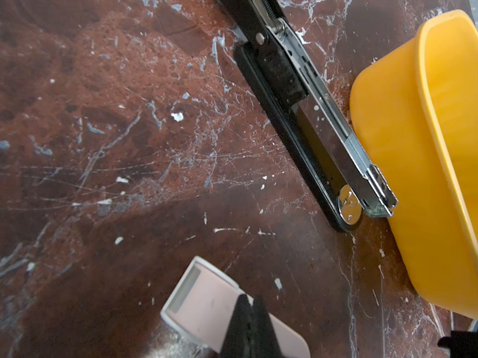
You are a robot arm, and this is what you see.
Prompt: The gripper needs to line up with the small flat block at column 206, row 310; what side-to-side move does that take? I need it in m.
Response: 0.018 meters left to line up with the small flat block at column 206, row 310.

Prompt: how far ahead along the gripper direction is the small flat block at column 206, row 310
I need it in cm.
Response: 0.6 centimeters from the fingertips.

